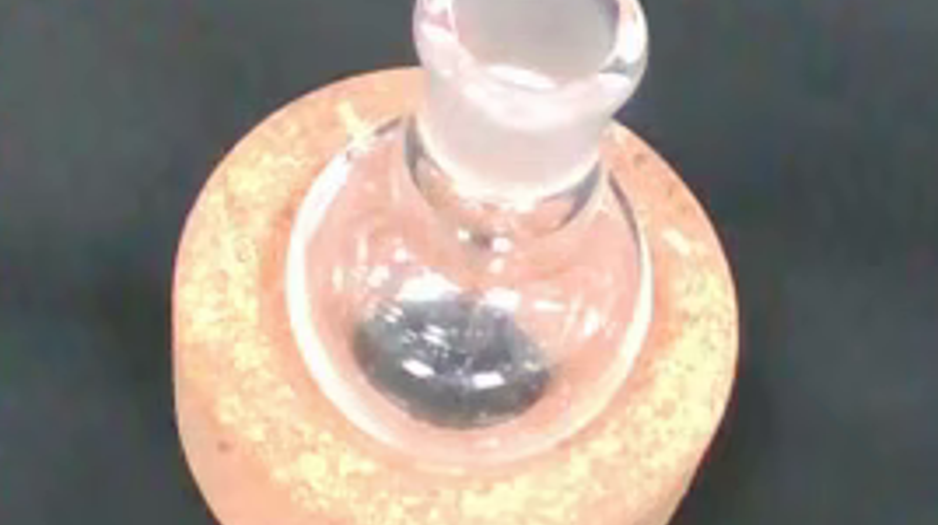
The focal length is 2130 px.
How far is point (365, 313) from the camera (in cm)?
28.6
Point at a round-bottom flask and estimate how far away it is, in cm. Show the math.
Location: (467, 267)
Opposite edges: (302, 204), (628, 204)
Size in the image = 628 − 302 = 326 px
Actual size ≈ 4.4 cm
Distance = focal length × actual size / size in the image = 2130 × 4.4 / 326 = 28.7 cm
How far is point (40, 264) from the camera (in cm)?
31.8
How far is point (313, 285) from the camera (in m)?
0.29
